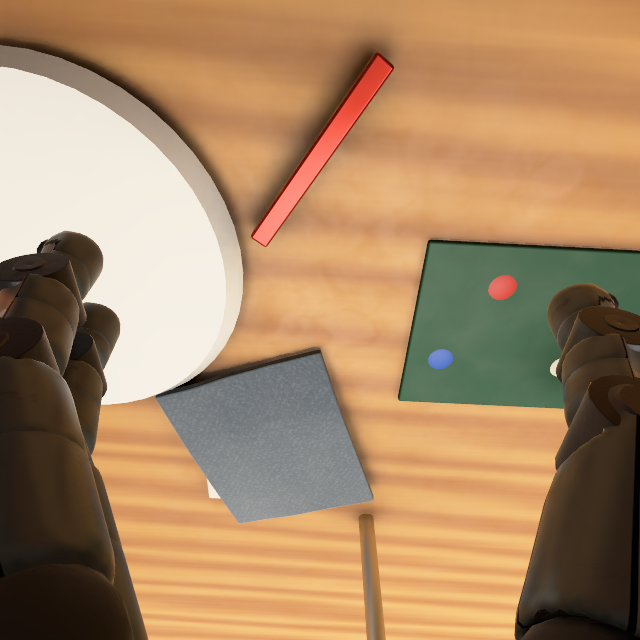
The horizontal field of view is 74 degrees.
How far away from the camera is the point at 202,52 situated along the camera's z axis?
0.851 feet

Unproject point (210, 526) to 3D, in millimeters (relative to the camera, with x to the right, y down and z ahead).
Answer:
(-134, 253, 515)

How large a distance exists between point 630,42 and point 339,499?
44.7cm

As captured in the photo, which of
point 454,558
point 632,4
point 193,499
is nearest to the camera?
point 632,4

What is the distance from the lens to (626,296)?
1.105ft

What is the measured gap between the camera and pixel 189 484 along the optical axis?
47.4 cm

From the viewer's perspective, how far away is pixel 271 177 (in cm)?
29.8

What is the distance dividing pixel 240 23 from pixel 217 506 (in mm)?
471

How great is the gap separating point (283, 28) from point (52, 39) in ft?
0.466

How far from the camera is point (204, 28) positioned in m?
0.253

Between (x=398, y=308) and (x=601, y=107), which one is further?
(x=398, y=308)

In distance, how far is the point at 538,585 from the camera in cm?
5.4

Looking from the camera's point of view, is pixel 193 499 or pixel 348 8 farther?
pixel 193 499

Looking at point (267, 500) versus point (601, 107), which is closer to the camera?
point (601, 107)

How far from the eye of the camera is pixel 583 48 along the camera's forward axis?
0.255 metres

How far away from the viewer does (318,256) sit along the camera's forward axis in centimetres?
32.8

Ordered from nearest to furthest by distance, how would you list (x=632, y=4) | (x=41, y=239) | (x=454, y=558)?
(x=632, y=4) → (x=41, y=239) → (x=454, y=558)

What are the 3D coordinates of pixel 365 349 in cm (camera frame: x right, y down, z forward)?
(4.1, 2.6, 37.4)

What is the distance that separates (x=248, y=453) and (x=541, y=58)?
1.291ft

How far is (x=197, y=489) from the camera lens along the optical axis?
0.478 meters

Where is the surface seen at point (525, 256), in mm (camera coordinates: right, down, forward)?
(157, -48, 320)

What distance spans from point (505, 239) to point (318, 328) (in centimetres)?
16.4

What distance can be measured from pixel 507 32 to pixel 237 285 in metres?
0.239
